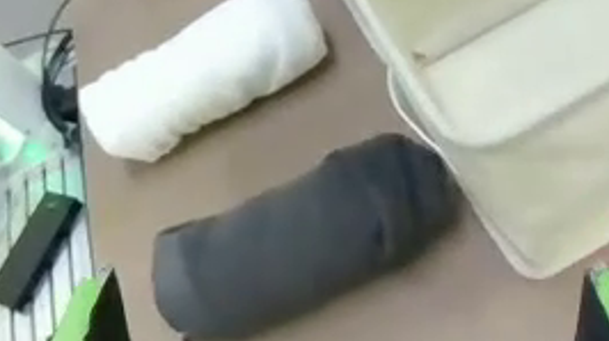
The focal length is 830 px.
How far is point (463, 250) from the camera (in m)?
0.537
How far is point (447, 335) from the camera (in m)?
0.502
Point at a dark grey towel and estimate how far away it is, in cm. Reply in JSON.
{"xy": [239, 271], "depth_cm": 51.7}
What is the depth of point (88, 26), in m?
0.913
